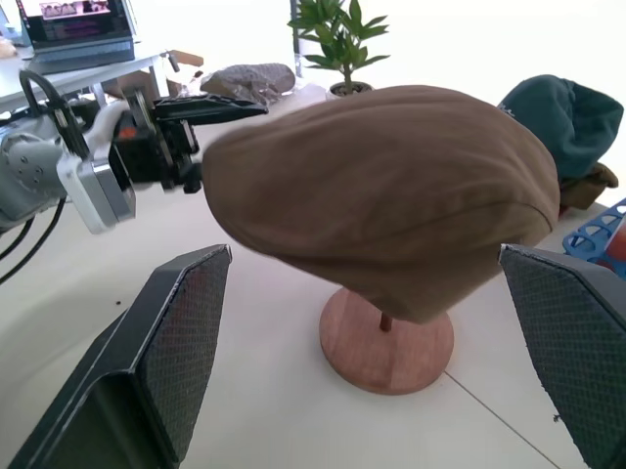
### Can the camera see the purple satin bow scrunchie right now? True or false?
false

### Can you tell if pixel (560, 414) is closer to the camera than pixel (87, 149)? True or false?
true

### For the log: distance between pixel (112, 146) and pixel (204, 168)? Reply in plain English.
A string stretched from pixel (112, 146) to pixel (204, 168) would measure 7.2 centimetres.

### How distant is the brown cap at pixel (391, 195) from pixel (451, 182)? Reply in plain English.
The 3D distance between pixel (451, 182) and the brown cap at pixel (391, 195) comes to 3.2 centimetres.

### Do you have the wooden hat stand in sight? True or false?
true

